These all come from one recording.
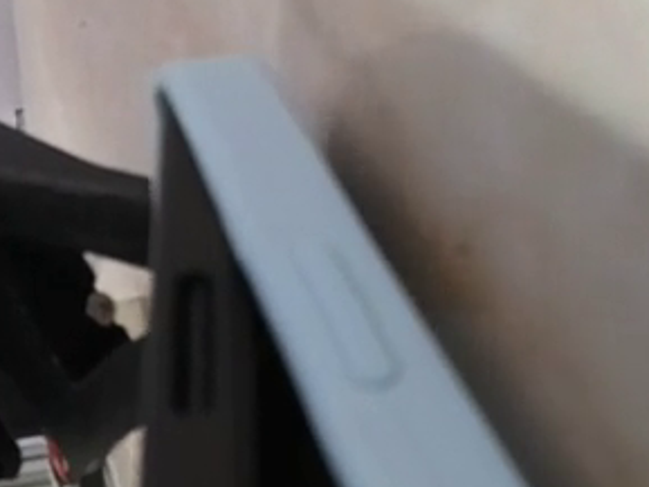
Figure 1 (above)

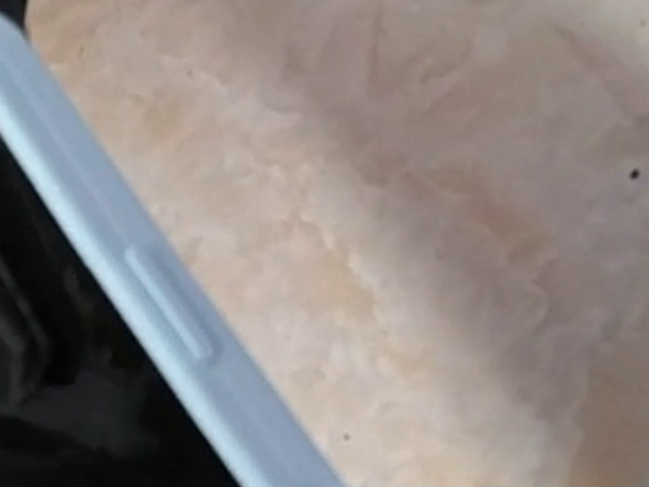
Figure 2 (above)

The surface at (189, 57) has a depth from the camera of 47 cm.
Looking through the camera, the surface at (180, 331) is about 13 cm away.
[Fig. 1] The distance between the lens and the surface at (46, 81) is 48 cm.
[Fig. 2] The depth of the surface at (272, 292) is 39 cm.
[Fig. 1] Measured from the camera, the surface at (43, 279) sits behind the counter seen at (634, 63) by 13 cm.
